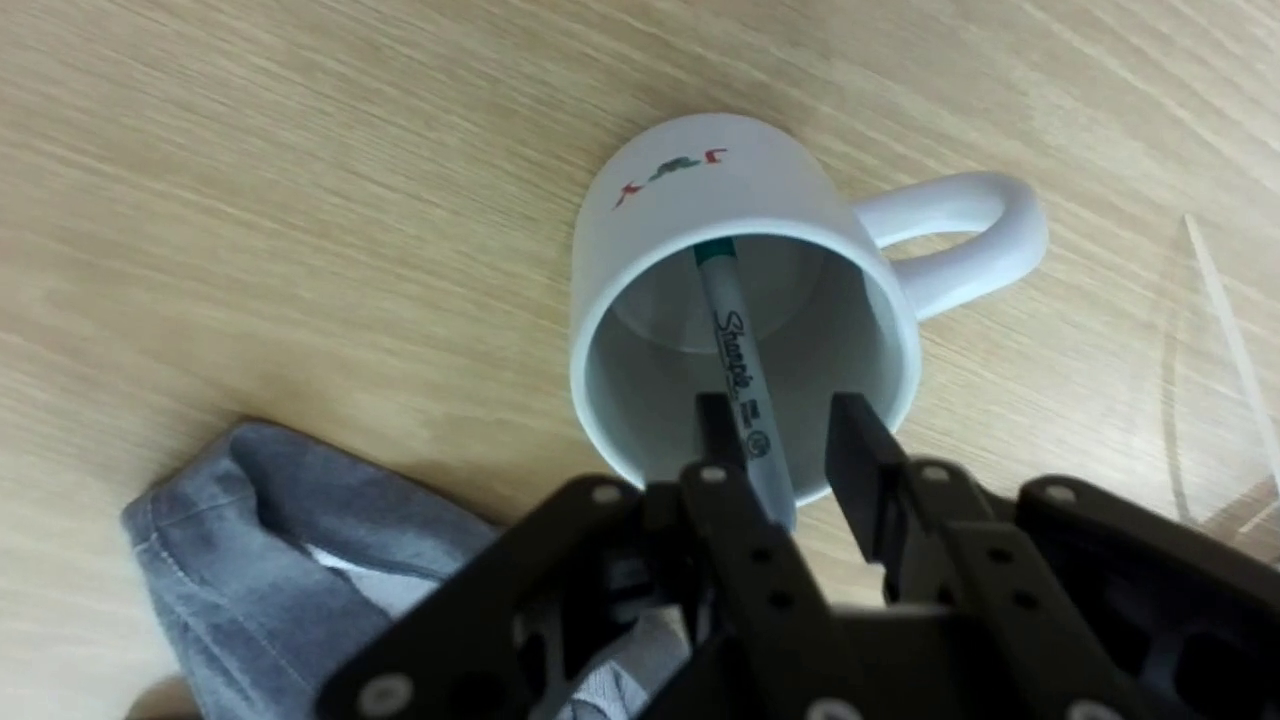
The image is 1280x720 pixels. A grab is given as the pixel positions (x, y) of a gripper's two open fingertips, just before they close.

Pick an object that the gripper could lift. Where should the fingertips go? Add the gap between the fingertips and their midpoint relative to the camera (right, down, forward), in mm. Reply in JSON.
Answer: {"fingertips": [[1176, 297], [1233, 265]], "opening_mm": 22, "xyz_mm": [219, -32, 288]}

